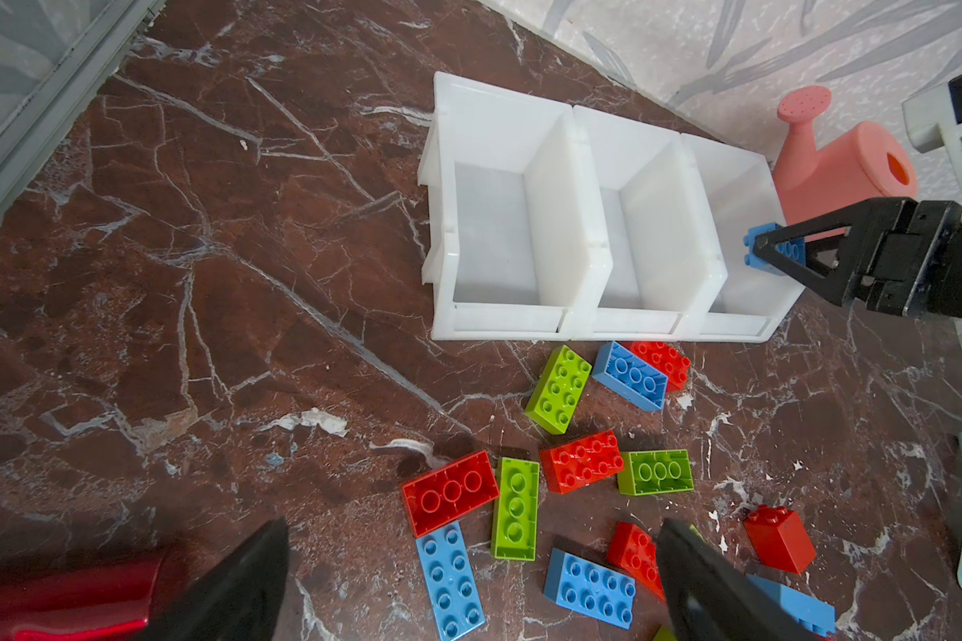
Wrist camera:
Carrying the blue lego at x=623, y=371 to the red lego at x=449, y=491 means a horizontal move to the left in the frame.
Along the image's vertical axis, the blue lego at x=623, y=371 is displaced from the red lego at x=449, y=491 in this direction: up.
In the image, the sideways direction toward the blue brick at x=586, y=588 for the gripper is right.
The green brick at x=560, y=388 is offset from the red lego at x=449, y=491, in the camera's directions, by 88 millimeters to the right, 62 millimeters up and 43 millimeters forward.
In image terms, the vertical direction the red lego at x=449, y=491 must move to reach the blue brick at x=586, y=588 is down.
